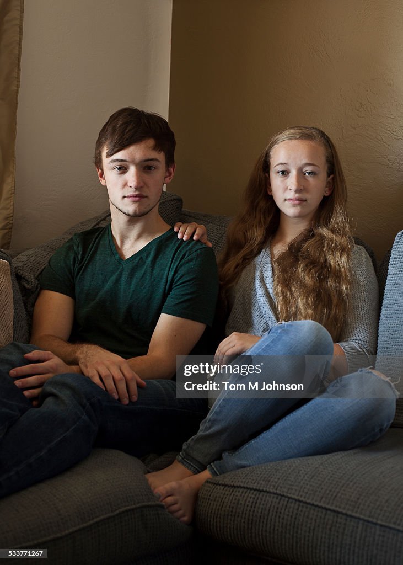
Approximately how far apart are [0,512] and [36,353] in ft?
1.71

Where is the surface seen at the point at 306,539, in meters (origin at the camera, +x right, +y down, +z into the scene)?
(0.19, 0.47, 1.18)

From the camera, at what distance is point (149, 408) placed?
58.8 inches

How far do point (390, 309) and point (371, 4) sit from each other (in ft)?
3.84

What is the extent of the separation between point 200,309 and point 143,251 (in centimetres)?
26

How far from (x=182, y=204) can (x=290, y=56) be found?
726mm

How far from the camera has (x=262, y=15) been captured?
2.55 m

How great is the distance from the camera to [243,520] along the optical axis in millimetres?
1253

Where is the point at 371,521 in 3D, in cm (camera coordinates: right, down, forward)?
(30, 42, 114)

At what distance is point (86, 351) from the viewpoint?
168 cm

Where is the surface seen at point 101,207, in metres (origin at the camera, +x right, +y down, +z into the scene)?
(-0.40, -0.30, 2.62)

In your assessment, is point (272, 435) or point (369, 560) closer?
point (369, 560)

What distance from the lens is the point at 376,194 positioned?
2303mm

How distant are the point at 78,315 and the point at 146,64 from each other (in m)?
1.37

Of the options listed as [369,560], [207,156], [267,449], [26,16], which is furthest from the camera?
[207,156]

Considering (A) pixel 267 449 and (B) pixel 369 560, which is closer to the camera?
(B) pixel 369 560

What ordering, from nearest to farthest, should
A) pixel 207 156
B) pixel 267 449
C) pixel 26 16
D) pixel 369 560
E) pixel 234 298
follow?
pixel 369 560
pixel 267 449
pixel 234 298
pixel 26 16
pixel 207 156

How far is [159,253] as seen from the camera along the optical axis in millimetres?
1858

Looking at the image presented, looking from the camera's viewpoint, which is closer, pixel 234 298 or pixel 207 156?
pixel 234 298

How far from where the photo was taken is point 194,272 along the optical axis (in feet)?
5.87

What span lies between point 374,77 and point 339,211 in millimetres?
644

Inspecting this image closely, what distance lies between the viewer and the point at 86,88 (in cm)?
253

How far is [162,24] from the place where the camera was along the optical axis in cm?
281
